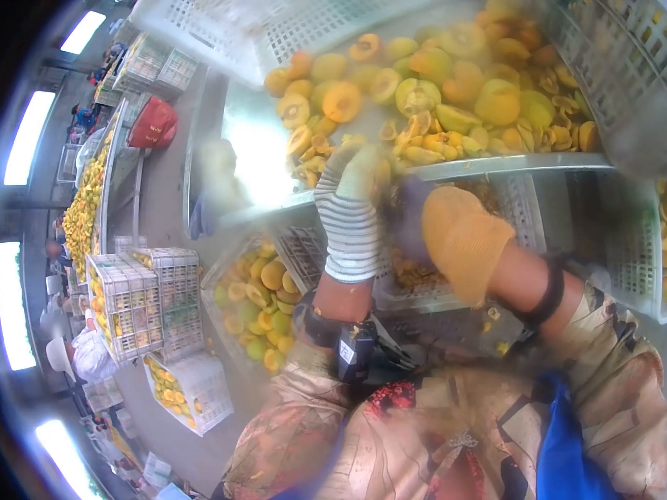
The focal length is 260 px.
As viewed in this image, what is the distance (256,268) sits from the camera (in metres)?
0.643

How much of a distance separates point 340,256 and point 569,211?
2.470 feet

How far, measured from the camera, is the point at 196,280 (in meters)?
1.121

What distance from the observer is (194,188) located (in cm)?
45.8

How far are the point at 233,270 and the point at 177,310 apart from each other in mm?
576

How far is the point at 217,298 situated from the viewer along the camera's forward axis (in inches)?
29.02

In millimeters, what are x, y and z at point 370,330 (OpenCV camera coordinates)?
(33, 74, 227)

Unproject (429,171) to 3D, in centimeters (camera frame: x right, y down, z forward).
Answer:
(10.3, -8.8, 25.9)

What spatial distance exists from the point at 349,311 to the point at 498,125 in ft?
0.952

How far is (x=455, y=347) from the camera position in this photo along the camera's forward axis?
2.134ft

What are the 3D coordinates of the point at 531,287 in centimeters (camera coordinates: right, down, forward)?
(16.3, 3.1, 16.5)

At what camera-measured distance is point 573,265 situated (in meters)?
0.226

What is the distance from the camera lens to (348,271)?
243 millimetres

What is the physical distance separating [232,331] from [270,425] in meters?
0.582

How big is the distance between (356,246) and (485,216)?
4.71 inches

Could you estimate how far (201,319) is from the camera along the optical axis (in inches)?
45.68

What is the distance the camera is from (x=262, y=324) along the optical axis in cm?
67.3

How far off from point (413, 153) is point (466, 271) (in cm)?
16.2
